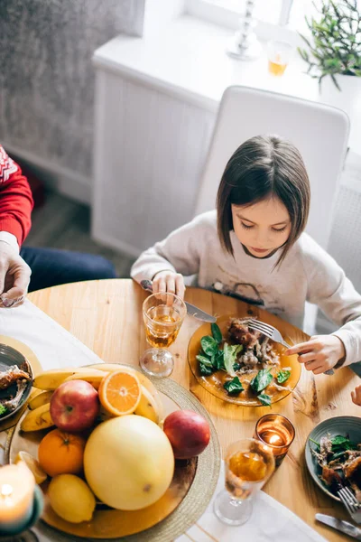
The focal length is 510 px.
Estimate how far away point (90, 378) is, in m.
0.925
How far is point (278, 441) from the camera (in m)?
1.012
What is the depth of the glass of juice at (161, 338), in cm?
114.6
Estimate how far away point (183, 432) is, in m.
0.893
